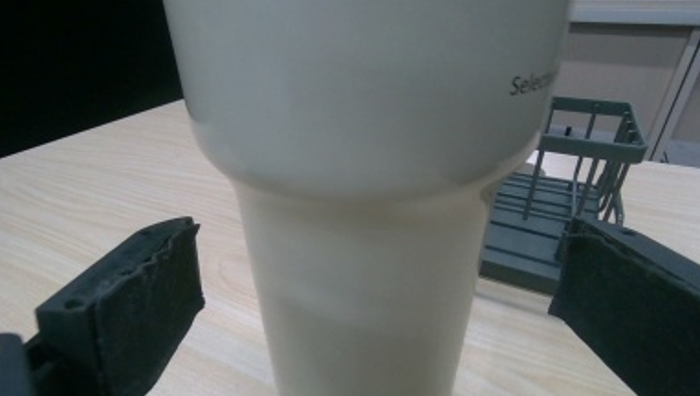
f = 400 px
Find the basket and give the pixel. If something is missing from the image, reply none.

(x=567, y=197)

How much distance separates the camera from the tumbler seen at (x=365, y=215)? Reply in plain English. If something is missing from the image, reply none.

The range from the camera to the tumbler seen at (x=365, y=215) is 3.4 inches.

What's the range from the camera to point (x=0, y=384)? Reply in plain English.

The camera is separated from point (x=0, y=384) by 1.9 inches.

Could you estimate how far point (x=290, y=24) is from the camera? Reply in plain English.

The distance between the camera and point (x=290, y=24) comes out to 2.6 inches.

